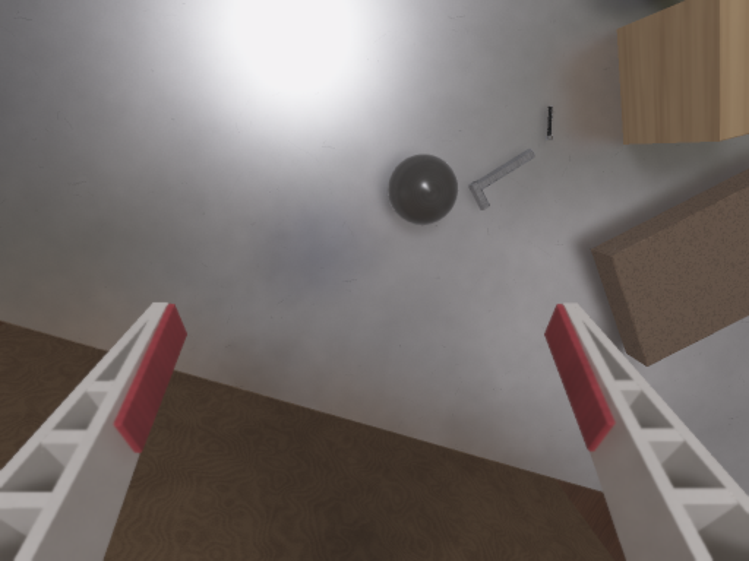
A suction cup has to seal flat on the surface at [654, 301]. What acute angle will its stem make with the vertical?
0°
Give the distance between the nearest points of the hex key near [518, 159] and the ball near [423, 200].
1.7 centimeters
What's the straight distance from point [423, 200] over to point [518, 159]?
7.7 centimeters
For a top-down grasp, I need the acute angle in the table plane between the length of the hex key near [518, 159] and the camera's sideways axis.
31°
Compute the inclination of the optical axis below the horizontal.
73°
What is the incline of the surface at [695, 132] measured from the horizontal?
90°
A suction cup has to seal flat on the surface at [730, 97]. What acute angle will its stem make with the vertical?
0°
